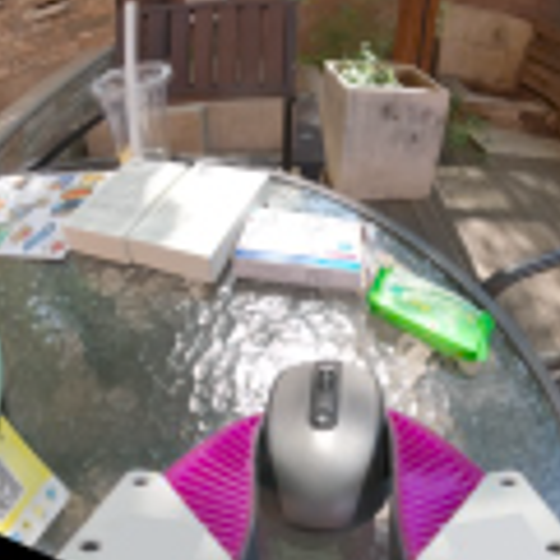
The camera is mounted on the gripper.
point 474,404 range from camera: 0.23 m
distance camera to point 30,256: 0.33 m
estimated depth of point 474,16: 2.38 m
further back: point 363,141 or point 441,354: point 363,141
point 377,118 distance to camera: 1.41 m
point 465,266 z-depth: 1.40 m
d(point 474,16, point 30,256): 3.35 m
